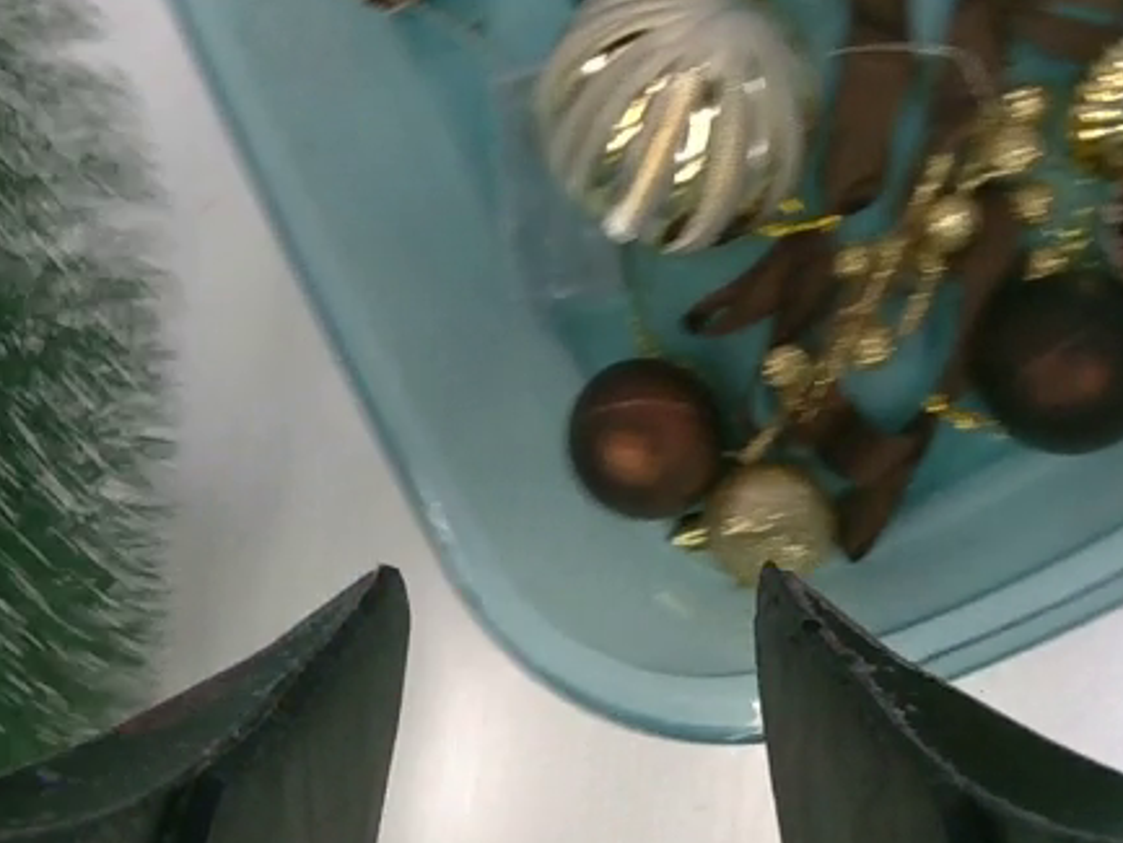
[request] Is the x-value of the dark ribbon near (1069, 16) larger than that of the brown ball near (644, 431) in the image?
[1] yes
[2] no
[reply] 1
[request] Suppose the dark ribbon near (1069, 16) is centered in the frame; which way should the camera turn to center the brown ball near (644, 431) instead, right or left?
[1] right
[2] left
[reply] 2
